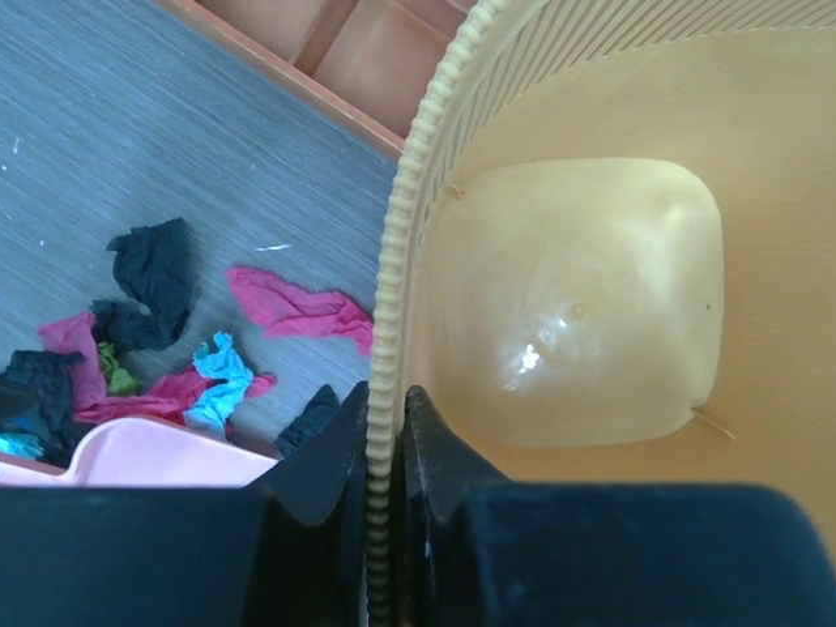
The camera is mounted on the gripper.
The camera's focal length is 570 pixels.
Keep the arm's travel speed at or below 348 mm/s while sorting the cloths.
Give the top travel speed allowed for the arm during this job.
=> 348 mm/s
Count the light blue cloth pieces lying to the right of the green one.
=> one
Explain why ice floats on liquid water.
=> Ice floats because water expands as it freezes, making it less dense than the liquid.
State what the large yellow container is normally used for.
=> It is normally used for holding or storing items.
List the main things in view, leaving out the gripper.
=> yellow ribbed container, pale pink container, pinkish-brown divided tray, crumpled cloths
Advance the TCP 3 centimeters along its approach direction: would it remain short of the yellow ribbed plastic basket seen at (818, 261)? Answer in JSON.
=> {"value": true}
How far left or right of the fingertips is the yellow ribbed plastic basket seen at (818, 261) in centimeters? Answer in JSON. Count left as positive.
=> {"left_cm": -16.3}
